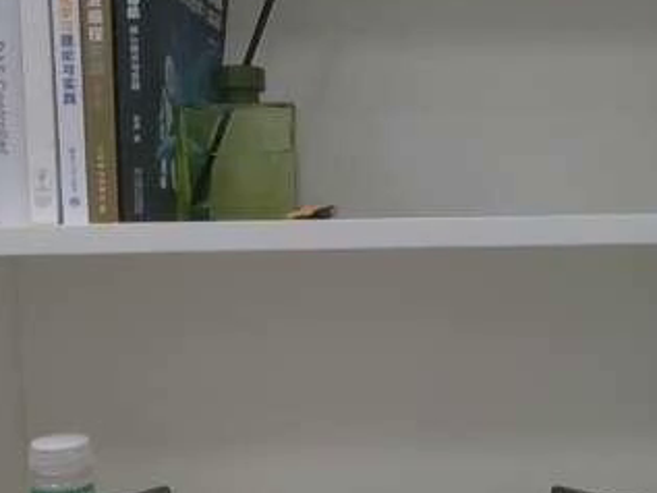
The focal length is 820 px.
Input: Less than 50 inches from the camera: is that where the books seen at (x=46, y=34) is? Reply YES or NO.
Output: YES.
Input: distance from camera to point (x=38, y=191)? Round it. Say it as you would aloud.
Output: Twenty-one inches.
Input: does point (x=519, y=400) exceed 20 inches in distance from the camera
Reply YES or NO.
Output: YES.
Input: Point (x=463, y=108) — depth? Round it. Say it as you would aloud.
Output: Twenty-nine inches.
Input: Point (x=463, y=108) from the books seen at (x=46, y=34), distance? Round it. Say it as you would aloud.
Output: Fourteen inches.
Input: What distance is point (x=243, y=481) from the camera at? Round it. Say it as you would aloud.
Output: Twenty-nine inches.
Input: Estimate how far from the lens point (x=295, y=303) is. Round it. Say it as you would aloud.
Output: Twenty-nine inches.
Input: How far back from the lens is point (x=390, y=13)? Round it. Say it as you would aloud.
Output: Twenty-nine inches.
